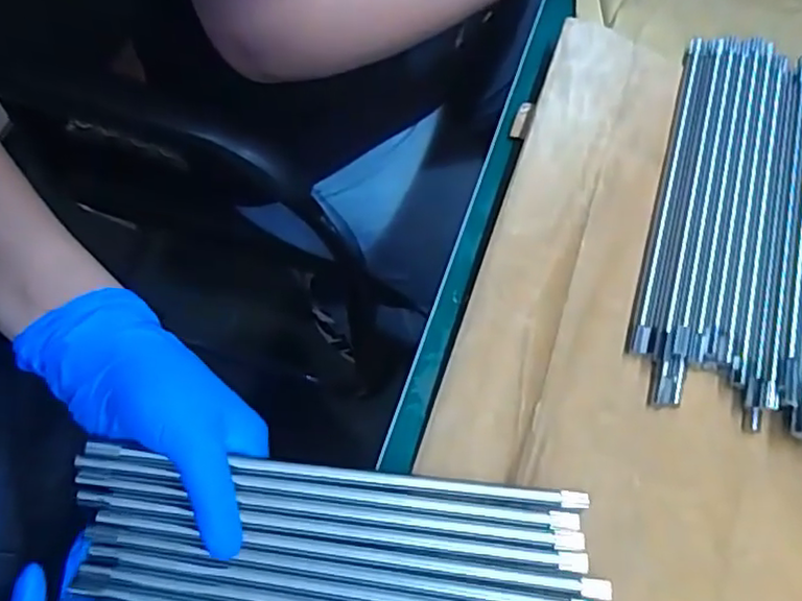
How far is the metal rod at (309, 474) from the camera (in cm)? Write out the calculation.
Endpoints: (87, 451), (588, 502)
Actual size ≈ 23.8 cm
Size in pixels = sqrt((588 - 87)^2 + (502 - 451)^2) = 504 px
Focal length ≈ 670 px
Depth = focal length * actual size / size in pixels = 670 * 23.8 / 504 = 31.6 cm
